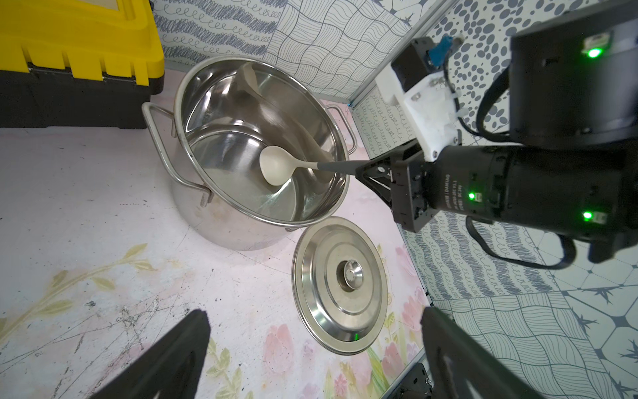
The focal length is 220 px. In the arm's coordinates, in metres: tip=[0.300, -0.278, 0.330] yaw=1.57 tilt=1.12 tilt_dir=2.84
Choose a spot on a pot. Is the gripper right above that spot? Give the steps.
Pot: at (242, 107)
Spot straight below the gripper: (199, 337)
Gap right in the picture ≈ -0.027 m (measured in the arm's xy plane; from this camera angle, the point appears right of the landing spot)
Gap up in the picture ≈ 0.355 m
Picture right, in the arm's axes = (cos(yaw), sin(yaw)) = (cos(1.57), sin(1.57)) = (0.001, 1.000)
Picture up, in the arm's axes = (-sin(yaw), cos(yaw)) = (-1.000, 0.001)
Move = gap right × picture right + gap up × picture up = -0.027 × (0.001, 1.000) + 0.355 × (-1.000, 0.001) = (-0.355, -0.027) m
Goal = tip + move = (0.300, -0.278) + (-0.355, -0.027) = (-0.055, -0.305) m
Distance to move = √((-0.355)² + (-0.027)²) = 0.356 m
Lined up (within 0.02 m)? 0.356 ≥ 0.02, so no
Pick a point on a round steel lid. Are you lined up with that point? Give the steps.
Round steel lid: at (340, 286)
Spot straight below the gripper: (199, 337)
Gap right in the picture ≈ 0.248 m
Gap up in the picture ≈ 0.089 m
Picture right, in the arm's axes = (cos(yaw), sin(yaw)) = (cos(1.57), sin(1.57)) = (0.001, 1.000)
Picture up, in the arm's axes = (-sin(yaw), cos(yaw)) = (-1.000, 0.001)
Move = gap right × picture right + gap up × picture up = 0.248 × (0.001, 1.000) + 0.089 × (-1.000, 0.001) = (-0.089, 0.248) m
Goal = tip + move = (0.300, -0.278) + (-0.089, 0.248) = (0.211, -0.030) m
Distance to move = √((-0.089)² + 0.248²) = 0.263 m
Lined up (within 0.02 m)? 0.263 ≥ 0.02, so no
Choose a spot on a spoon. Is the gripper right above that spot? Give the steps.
Spoon: at (277, 164)
Spot straight below the gripper: (199, 337)
Gap right in the picture ≈ 0.070 m
Gap up in the picture ≈ 0.292 m
Picture right, in the arm's axes = (cos(yaw), sin(yaw)) = (cos(1.57), sin(1.57)) = (0.001, 1.000)
Picture up, in the arm's axes = (-sin(yaw), cos(yaw)) = (-1.000, 0.001)
Move = gap right × picture right + gap up × picture up = 0.070 × (0.001, 1.000) + 0.292 × (-1.000, 0.001) = (-0.292, 0.070) m
Goal = tip + move = (0.300, -0.278) + (-0.292, 0.070) = (0.008, -0.208) m
Distance to move = √((-0.292)² + 0.070²) = 0.300 m
Lined up (within 0.02 m)? 0.300 ≥ 0.02, so no
